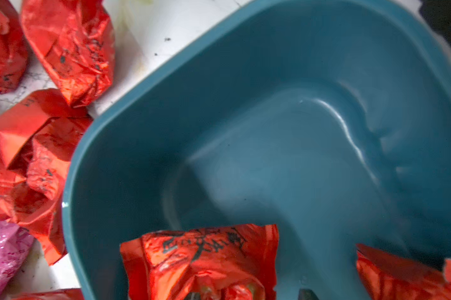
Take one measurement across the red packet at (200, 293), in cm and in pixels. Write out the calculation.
Actual span ≈ 7.2 cm
Edge pixels: (131, 299), (274, 287)
Span in the image = √((274 − 131)² + (299 − 287)²) = 144 px
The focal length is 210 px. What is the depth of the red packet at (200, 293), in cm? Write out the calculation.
Distance from the camera = focal length × actual span ÷ span in the image = 210 × 7.2 ÷ 144 = 10.5 cm
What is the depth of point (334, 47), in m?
0.10
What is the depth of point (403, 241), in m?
0.13
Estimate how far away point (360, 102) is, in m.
0.11
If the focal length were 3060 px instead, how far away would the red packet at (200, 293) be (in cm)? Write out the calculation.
Distance from the camera = focal length × actual span ÷ span in the image = 3060 × 7.2 ÷ 144 = 153.0 cm
